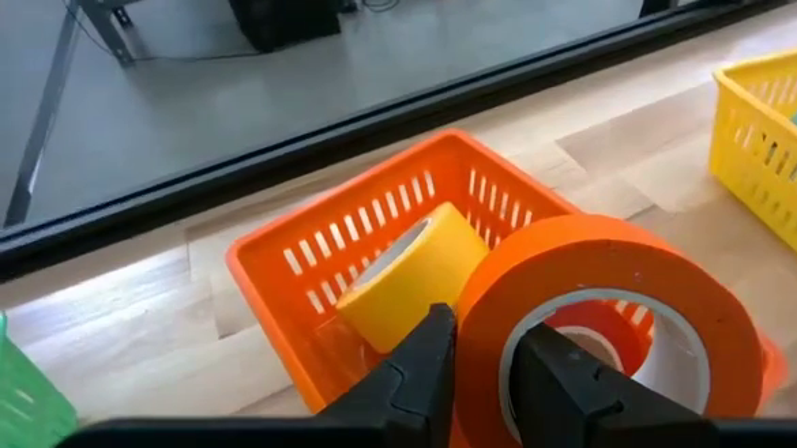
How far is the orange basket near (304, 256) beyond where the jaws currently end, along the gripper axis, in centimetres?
7.7 centimetres
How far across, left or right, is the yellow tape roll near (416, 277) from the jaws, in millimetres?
19 millimetres to the left
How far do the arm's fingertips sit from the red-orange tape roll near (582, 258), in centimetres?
3.5 centimetres
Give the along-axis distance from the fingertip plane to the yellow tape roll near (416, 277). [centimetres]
4.6 centimetres
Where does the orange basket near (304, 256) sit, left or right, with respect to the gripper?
left
